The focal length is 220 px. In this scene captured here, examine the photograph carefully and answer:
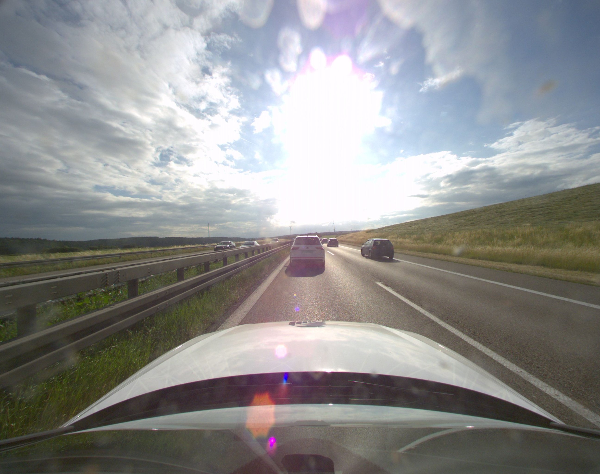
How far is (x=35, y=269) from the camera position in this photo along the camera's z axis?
13253mm

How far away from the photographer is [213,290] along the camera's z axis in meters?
5.09

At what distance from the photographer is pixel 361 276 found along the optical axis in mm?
8607

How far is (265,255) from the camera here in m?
12.5

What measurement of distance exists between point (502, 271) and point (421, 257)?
23.7 feet

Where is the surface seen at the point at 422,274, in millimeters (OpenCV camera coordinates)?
(4692, 1531, 8937)

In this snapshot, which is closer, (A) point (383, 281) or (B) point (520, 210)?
(A) point (383, 281)

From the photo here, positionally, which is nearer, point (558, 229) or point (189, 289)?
point (189, 289)

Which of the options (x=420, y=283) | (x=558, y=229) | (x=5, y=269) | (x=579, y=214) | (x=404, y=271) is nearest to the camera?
(x=420, y=283)

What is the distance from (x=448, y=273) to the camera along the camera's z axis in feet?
30.4

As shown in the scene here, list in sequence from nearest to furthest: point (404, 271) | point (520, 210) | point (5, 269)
1. point (404, 271)
2. point (5, 269)
3. point (520, 210)

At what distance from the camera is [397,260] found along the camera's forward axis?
566 inches

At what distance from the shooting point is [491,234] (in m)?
28.6

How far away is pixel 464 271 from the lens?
32.1 feet

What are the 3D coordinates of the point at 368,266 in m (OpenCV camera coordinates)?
(3.27, 1.56, 11.37)

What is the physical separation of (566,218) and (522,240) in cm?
1840

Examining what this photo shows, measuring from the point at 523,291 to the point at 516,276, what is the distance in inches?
130

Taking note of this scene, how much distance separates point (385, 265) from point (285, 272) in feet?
18.4

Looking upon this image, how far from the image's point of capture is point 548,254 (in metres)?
12.1

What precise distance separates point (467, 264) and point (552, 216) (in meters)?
36.8

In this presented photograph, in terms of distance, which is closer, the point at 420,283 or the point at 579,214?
the point at 420,283

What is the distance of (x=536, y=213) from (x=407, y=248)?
3196 cm

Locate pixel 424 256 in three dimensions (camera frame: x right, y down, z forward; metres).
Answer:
(9.45, 1.63, 17.59)
